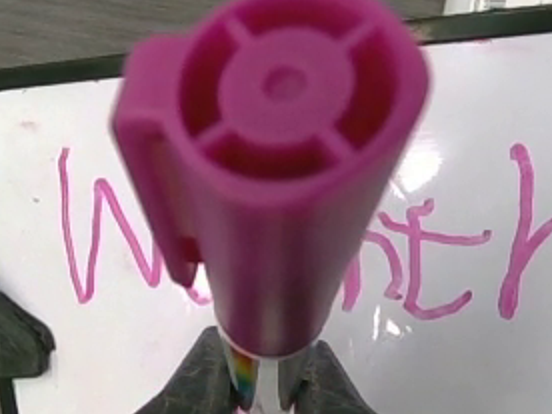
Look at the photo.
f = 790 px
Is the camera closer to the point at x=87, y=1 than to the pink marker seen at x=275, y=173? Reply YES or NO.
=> NO.
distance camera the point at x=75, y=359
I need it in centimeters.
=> 21.8 cm.
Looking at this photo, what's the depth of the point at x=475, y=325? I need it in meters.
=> 0.176 m.
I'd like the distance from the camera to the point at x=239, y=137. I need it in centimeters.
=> 5.0 cm.
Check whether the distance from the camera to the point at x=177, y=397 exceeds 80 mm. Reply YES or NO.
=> YES.
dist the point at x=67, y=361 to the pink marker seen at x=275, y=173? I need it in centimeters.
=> 18.5 cm.
